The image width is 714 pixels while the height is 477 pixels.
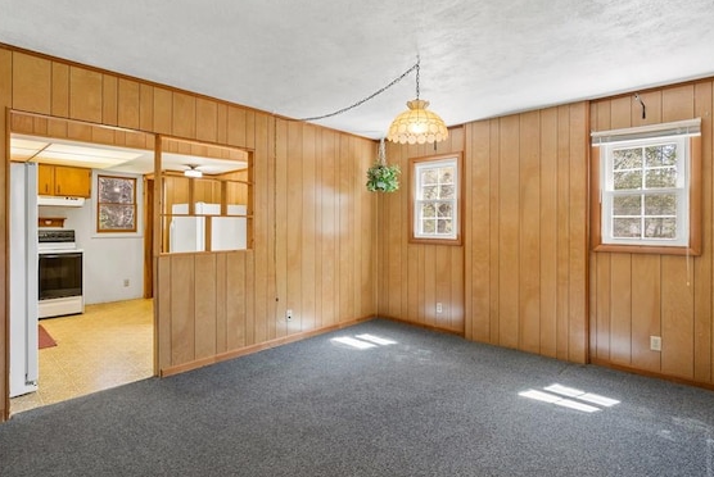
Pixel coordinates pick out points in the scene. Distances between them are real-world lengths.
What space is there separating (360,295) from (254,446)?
10.3 feet

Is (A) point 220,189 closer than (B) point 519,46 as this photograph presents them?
No

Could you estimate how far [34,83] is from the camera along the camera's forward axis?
273cm

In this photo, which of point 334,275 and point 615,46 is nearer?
point 615,46

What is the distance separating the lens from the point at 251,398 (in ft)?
10.1

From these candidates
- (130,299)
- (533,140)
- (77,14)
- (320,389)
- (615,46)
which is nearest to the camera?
(77,14)

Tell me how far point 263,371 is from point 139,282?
427 centimetres

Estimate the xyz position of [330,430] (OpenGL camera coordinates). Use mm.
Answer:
(-170, -1228, -2611)

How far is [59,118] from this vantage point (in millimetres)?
2873

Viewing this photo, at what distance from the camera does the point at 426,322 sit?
512 cm

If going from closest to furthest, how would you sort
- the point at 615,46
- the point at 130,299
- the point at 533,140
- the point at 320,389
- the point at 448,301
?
the point at 615,46 → the point at 320,389 → the point at 533,140 → the point at 448,301 → the point at 130,299

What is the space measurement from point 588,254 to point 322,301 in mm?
2889

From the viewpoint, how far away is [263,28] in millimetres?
2392

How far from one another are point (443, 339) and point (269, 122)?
312 cm

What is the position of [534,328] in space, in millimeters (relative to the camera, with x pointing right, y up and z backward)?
(1833, -931, -4202)

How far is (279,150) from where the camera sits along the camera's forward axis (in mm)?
4350

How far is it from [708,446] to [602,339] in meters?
1.40

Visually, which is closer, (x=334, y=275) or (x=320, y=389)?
(x=320, y=389)

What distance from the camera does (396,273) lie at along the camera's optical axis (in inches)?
215

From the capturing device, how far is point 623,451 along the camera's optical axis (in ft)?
7.87

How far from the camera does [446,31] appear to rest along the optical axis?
7.94 ft

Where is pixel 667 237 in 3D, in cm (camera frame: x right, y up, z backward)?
(268, 1, -352)

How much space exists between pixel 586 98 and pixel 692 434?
2772 millimetres
